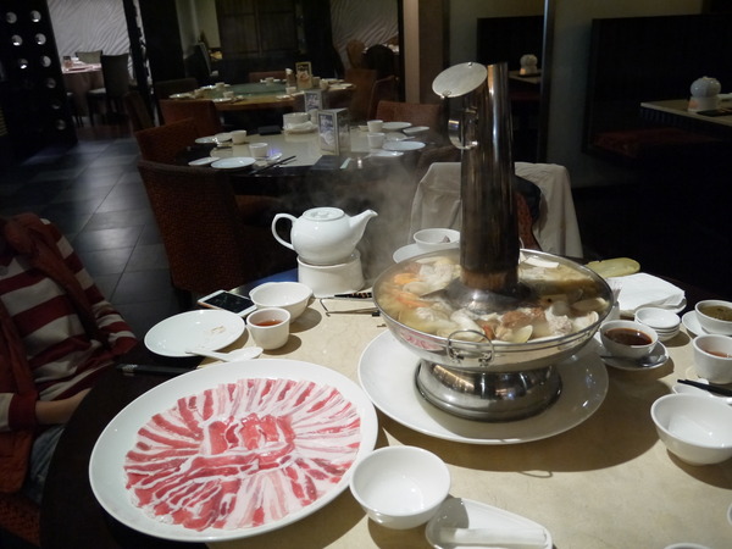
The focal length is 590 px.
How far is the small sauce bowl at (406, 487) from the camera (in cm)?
65.8
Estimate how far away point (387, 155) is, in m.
2.383
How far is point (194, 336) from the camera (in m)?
1.030
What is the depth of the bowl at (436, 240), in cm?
134.6
